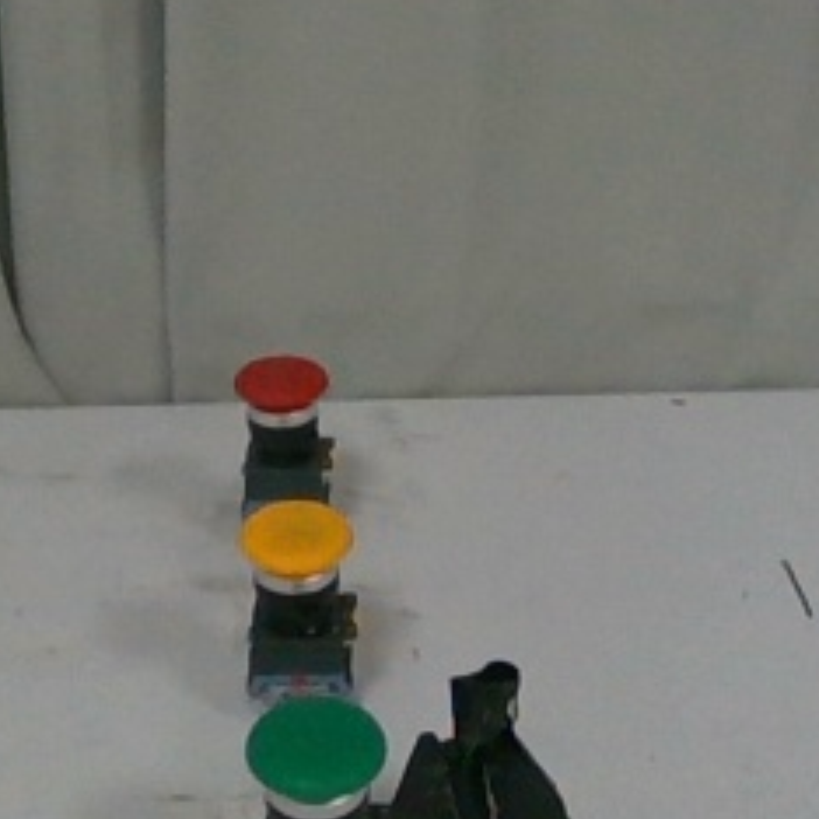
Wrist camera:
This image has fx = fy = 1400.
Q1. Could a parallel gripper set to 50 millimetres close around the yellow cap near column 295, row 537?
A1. Yes.

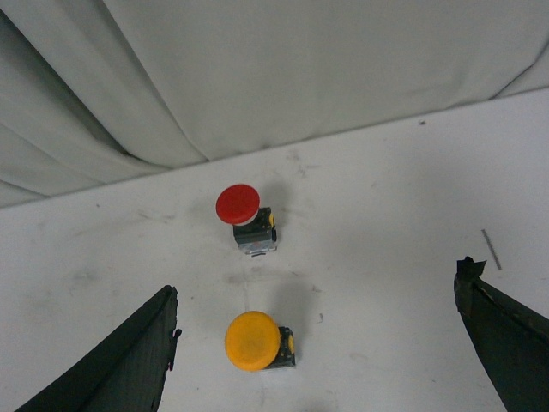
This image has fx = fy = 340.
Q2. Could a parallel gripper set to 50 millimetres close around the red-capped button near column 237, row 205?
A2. Yes.

